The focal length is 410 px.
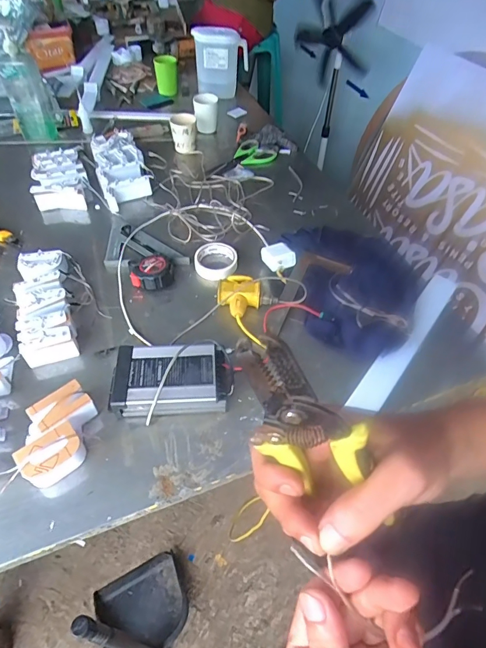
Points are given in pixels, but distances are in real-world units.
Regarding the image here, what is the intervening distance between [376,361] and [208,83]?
1346mm

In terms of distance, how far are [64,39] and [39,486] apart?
190.8 centimetres

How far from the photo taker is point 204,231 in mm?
979

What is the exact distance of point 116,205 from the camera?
1.046 meters

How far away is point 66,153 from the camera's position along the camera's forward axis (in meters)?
1.142

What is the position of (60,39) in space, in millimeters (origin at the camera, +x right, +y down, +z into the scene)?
(-768, -1197, 1736)

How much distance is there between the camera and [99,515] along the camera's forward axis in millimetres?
571

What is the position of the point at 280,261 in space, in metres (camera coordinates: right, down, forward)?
(0.076, -0.129, 0.853)

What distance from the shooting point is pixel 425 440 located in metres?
0.234

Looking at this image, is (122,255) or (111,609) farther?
(111,609)

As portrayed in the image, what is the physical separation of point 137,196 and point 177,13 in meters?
1.802

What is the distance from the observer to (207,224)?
0.996 metres

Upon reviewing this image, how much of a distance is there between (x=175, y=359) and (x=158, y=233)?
0.410 m

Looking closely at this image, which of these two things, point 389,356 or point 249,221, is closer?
point 389,356

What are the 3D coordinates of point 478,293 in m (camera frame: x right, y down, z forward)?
(0.854, -0.111, 1.498)

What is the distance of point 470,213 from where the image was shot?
1409mm

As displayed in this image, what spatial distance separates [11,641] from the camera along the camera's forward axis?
1.055 metres

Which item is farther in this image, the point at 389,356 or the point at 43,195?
the point at 43,195

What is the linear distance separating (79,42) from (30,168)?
1.438 m

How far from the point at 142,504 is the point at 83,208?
770 millimetres

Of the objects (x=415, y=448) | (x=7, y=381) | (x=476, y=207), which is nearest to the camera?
(x=415, y=448)

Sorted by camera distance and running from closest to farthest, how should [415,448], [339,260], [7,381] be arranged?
[415,448]
[7,381]
[339,260]

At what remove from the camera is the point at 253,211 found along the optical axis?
1041mm
